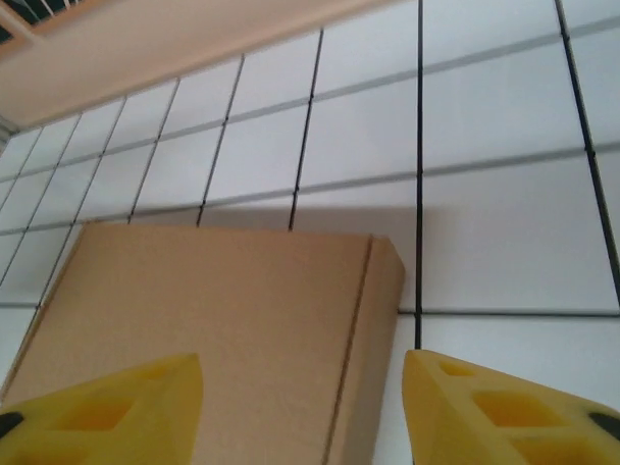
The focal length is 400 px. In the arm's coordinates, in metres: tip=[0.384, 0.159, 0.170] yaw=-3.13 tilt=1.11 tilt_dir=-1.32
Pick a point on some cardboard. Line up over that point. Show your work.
Cardboard: at (286, 314)
Spot straight below the gripper: (436, 437)
Gap right in the picture ≈ -0.060 m
Gap up in the picture ≈ 0.062 m
Picture right, in the arm's axes = (cos(yaw), sin(yaw)) = (cos(-3.13), sin(-3.13)) = (-1.000, -0.012)
Picture up, in the arm's axes = (-sin(yaw), cos(yaw)) = (0.012, -1.000)
Move = gap right × picture right + gap up × picture up = -0.060 × (-1.000, -0.012) + 0.062 × (0.012, -1.000) = (0.061, -0.061) m
New position = tip + move = (0.384, 0.159) + (0.061, -0.061) = (0.445, 0.098) m
Length of the move = √(0.061² + (-0.061)²) = 0.086 m
Already lined up (within 0.02 m)? 0.086 ≥ 0.02, so no
